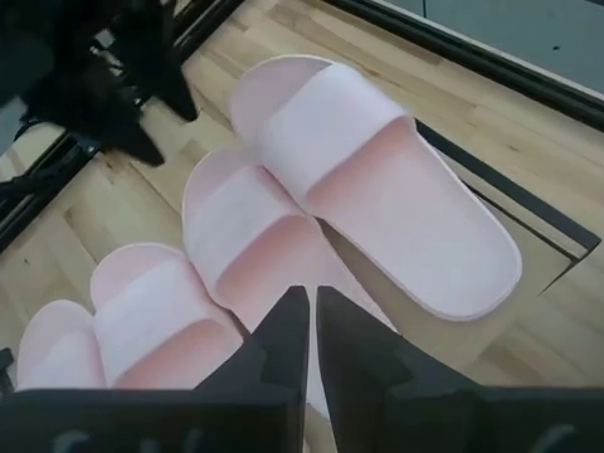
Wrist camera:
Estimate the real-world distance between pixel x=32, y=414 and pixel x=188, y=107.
Approx. 28.6cm.
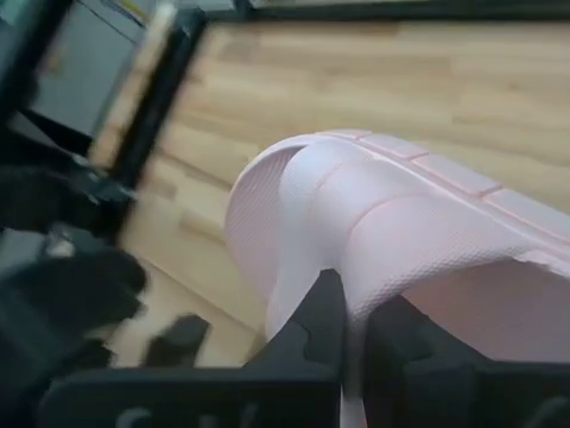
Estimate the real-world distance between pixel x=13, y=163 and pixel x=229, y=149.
Approx. 53.8cm.
